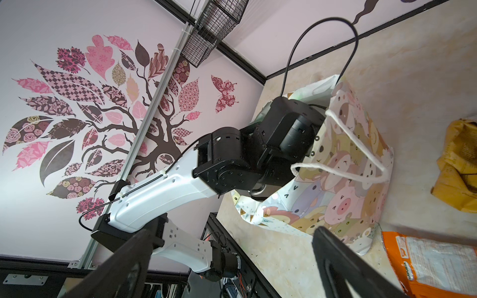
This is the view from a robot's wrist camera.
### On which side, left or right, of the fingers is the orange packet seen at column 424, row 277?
right

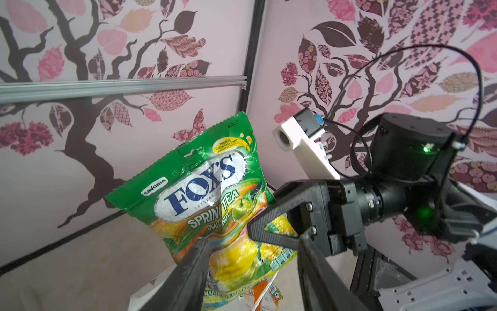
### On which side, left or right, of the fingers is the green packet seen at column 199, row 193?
left

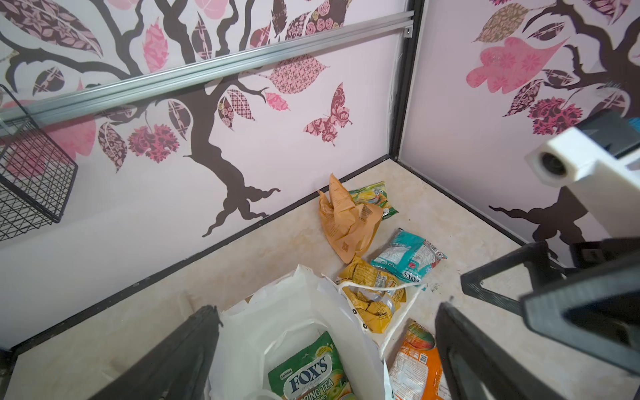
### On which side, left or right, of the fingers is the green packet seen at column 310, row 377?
left

